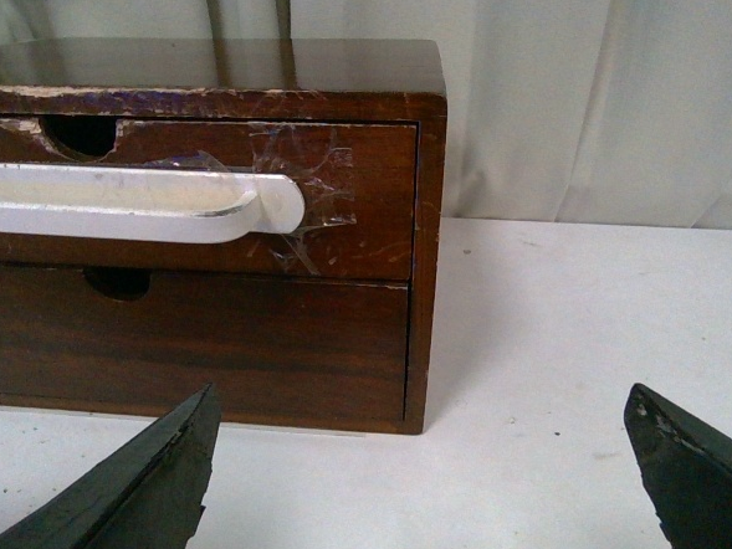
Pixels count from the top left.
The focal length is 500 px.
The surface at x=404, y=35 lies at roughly 0.501 metres from the camera.
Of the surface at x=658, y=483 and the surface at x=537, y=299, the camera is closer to the surface at x=658, y=483.
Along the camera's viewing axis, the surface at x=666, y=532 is 0.088 metres out.
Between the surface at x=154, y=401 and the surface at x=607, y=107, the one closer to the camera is the surface at x=154, y=401.
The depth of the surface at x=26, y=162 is 0.247 metres.
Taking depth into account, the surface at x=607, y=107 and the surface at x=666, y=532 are 0.525 metres apart.
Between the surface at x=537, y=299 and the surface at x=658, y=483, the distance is 0.397 metres.
